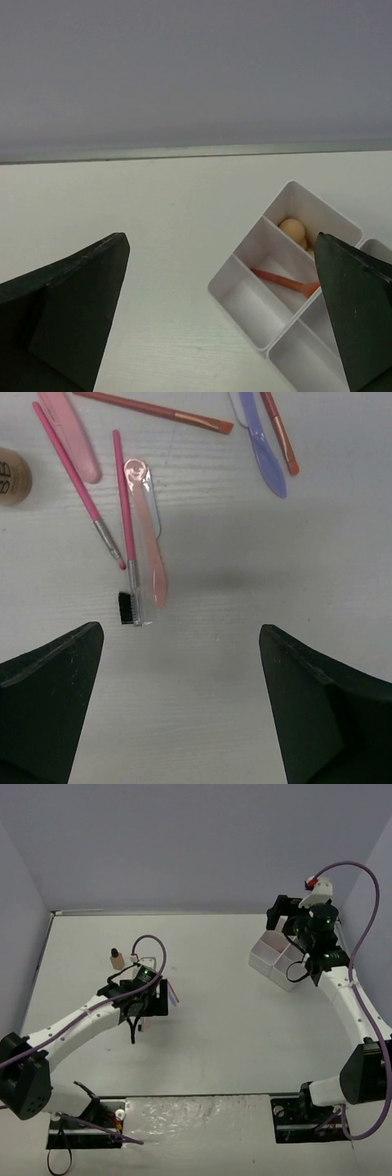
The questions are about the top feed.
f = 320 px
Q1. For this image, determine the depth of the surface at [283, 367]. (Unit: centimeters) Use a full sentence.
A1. The camera depth at the surface at [283, 367] is 36.1 centimeters.

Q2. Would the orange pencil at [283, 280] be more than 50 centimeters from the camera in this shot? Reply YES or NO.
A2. NO

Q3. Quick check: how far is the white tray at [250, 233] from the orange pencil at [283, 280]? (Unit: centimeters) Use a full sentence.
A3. Measured in 3D, the distance from the white tray at [250, 233] to the orange pencil at [283, 280] is 7.4 centimeters.

